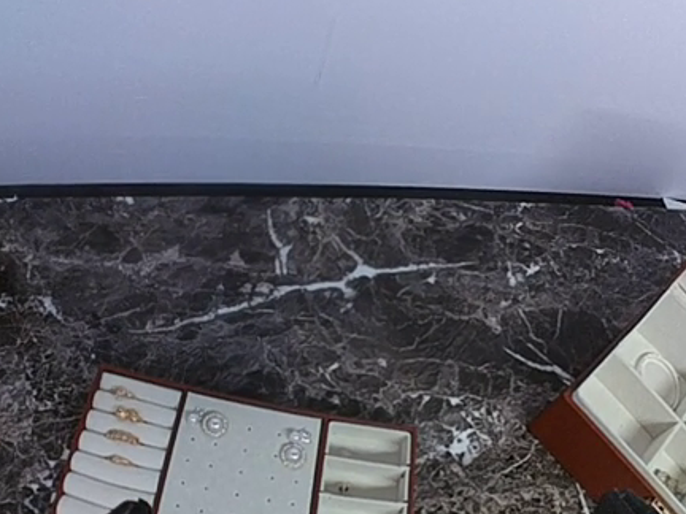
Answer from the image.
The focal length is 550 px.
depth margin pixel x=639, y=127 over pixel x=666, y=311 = 9.8 cm.
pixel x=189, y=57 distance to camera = 39.8 cm.
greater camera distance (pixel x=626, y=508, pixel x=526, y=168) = Pixel x=526, y=168.
